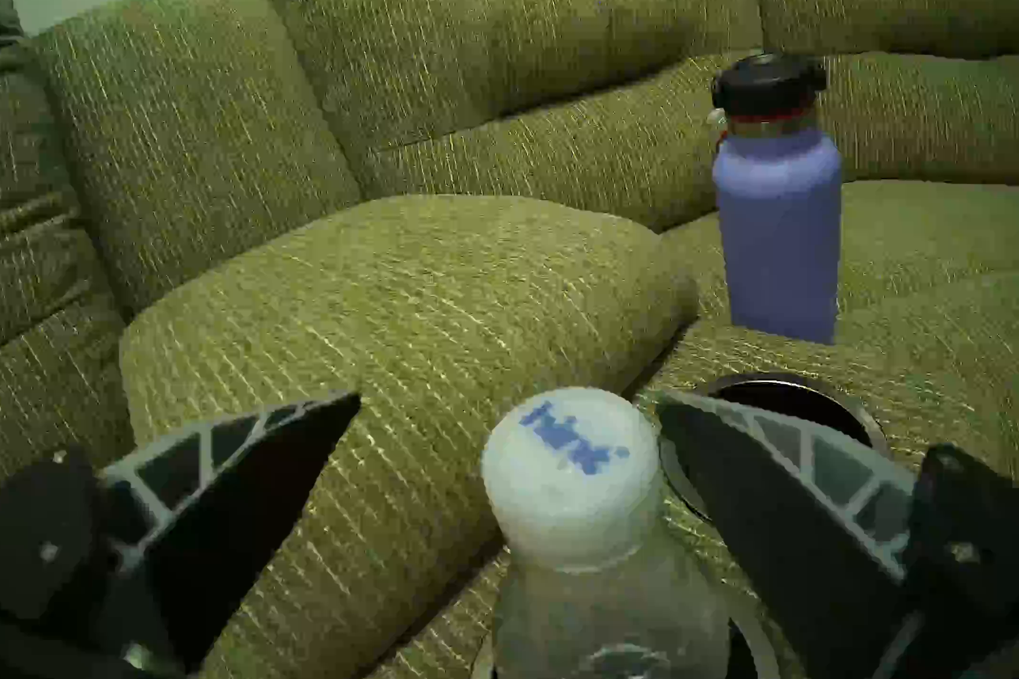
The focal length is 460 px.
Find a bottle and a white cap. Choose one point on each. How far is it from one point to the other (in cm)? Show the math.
Bottle: pixel (774, 165), depth ≈ 23.4 cm
White cap: pixel (571, 476), depth ≈ 8.0 cm
Gap across the image ≈ 16.0 cm
Depth gap = 23.4 - 8.0 = 15.4 cm
Total distance = sqrt(gap across the image^2 + depth gap^2) = sqrt(16.0^2 + 15.4^2) = 22.2 cm
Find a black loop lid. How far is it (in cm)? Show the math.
Pixel: (765, 83)
Opposite edges: (712, 85), (826, 83)
Size in the image = sqrt((826 - 712)^2 + (85 - 83)^2) = 114 px
Physical size ≈ 5.8 cm
Distance from the camera = focal length * physical size / size in the image = 460 * 5.8 / 114 = 23.4 cm
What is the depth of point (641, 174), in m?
0.585
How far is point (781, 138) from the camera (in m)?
0.227
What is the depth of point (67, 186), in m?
0.352
